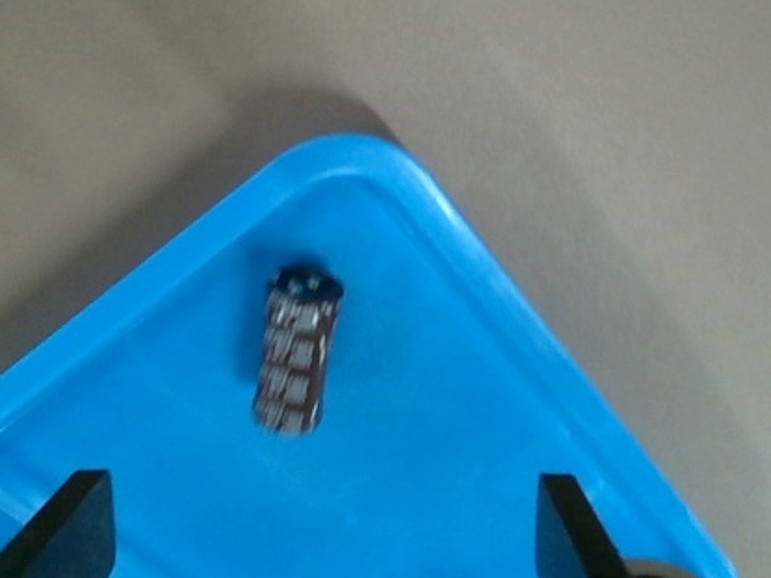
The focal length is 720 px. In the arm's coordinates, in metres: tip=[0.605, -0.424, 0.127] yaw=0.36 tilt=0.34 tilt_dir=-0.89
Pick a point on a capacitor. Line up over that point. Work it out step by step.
Capacitor: at (296, 352)
Spot straight below the gripper: (307, 297)
Error right in the picture ≈ -0.005 m
Error up in the picture ≈ -0.023 m
Picture right, in the arm's axes = (cos(yaw), sin(yaw)) = (cos(0.36), sin(0.36)) = (0.936, 0.352)
Picture up, in the arm's axes = (-sin(yaw), cos(yaw)) = (-0.352, 0.936)
Move = error right × picture right + error up × picture up = -0.005 × (0.936, 0.352) + (-0.023) × (-0.352, 0.936) = (0.003, -0.023) m
Goal = tip + move = (0.605, -0.424) + (0.003, -0.023) = (0.608, -0.447) m
Distance to move = √(0.003² + (-0.023)²) = 0.023 m
Lined up already (within 0.02 m)? 0.023 ≥ 0.02, so no
